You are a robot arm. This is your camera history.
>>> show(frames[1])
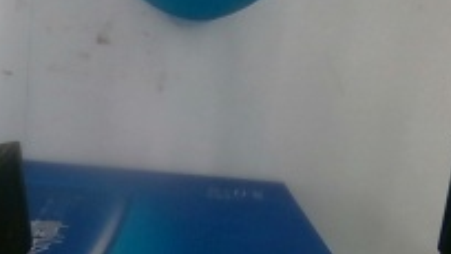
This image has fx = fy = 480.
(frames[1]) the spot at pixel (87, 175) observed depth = 0.275m.
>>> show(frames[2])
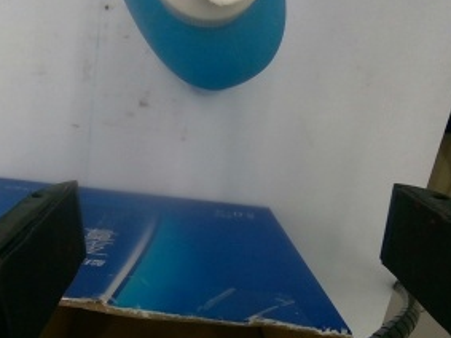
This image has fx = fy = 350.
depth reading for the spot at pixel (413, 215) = 0.089m.
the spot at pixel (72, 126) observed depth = 0.282m.
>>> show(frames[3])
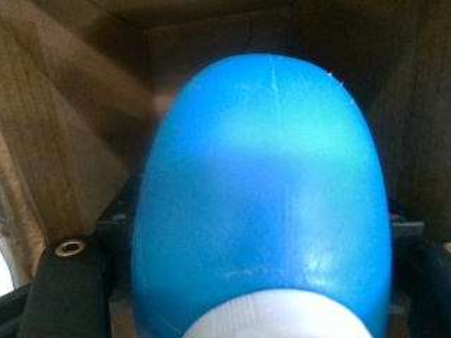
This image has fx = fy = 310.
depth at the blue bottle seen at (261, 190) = 0.062m.
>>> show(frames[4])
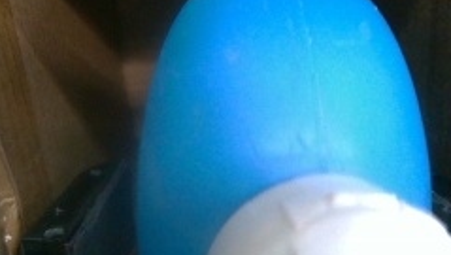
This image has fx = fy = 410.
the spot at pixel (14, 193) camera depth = 0.074m.
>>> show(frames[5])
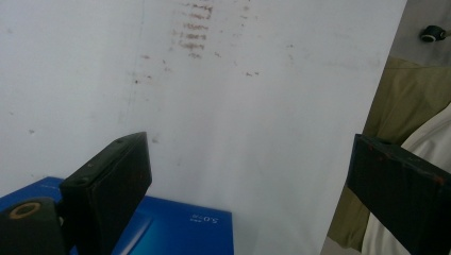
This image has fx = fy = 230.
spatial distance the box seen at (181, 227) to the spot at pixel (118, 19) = 0.262m.
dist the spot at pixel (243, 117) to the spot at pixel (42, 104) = 0.262m.
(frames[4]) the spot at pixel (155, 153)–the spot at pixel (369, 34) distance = 0.042m.
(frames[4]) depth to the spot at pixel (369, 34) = 0.072m.
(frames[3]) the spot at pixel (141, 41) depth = 0.188m.
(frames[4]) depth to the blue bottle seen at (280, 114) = 0.064m.
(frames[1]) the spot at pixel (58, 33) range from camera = 0.274m.
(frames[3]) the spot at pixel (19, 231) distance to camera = 0.060m.
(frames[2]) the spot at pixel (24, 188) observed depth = 0.263m.
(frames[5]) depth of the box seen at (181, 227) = 0.260m.
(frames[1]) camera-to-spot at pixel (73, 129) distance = 0.288m.
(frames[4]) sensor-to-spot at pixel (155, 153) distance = 0.071m.
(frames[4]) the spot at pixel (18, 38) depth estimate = 0.091m.
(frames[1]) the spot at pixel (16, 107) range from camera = 0.280m.
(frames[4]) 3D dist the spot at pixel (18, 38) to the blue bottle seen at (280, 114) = 0.063m.
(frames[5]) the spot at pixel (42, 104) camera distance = 0.296m.
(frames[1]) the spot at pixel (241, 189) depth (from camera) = 0.288m.
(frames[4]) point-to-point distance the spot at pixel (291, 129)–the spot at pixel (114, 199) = 0.044m.
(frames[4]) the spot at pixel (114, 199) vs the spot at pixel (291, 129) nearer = The spot at pixel (291, 129).
